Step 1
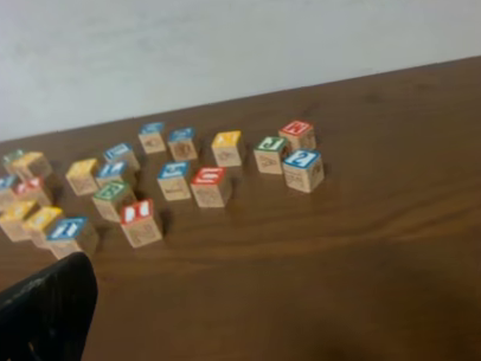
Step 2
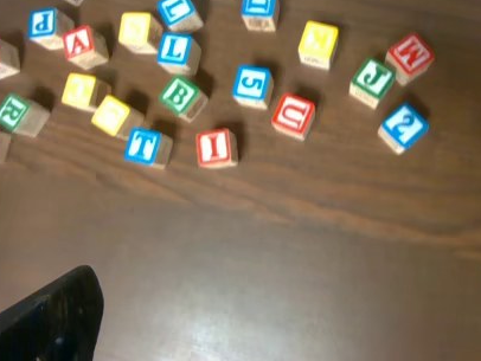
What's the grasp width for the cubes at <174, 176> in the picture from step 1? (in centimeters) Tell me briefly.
That'd be about 3cm.
